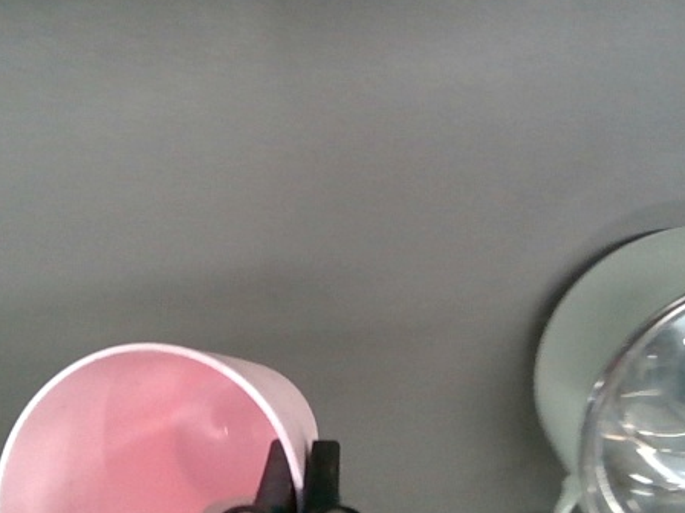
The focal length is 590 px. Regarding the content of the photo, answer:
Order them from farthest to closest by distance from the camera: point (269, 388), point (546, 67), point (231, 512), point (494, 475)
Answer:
point (494, 475), point (546, 67), point (269, 388), point (231, 512)

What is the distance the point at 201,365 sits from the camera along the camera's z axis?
19.9 centimetres

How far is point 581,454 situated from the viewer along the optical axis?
393mm

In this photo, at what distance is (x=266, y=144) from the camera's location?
48.1 centimetres

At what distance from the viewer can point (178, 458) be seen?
0.675 feet

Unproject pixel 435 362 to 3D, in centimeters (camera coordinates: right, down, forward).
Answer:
(8.1, 9.4, 51.9)

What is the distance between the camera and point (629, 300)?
399 millimetres

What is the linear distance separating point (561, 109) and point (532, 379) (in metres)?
0.229

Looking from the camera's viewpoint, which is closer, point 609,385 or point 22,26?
point 609,385

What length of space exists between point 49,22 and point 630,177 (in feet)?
1.564

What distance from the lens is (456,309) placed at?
0.506 m

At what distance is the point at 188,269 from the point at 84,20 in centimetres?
21.4

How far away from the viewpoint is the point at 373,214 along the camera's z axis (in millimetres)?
490

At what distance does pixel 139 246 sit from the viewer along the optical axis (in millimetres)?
507

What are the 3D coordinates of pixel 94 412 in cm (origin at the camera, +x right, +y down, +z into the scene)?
(-7.4, 4.7, 17.2)

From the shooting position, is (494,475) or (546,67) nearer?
(546,67)

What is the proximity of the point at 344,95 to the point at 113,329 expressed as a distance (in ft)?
0.947

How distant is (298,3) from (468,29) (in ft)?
0.427

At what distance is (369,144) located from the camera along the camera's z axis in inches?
18.79

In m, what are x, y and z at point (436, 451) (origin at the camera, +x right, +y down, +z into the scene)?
(0.086, 0.180, 0.540)

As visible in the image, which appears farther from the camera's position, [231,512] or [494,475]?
[494,475]

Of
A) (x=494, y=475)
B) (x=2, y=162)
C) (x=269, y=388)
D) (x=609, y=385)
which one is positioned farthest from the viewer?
(x=494, y=475)

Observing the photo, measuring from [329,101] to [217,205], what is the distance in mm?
125
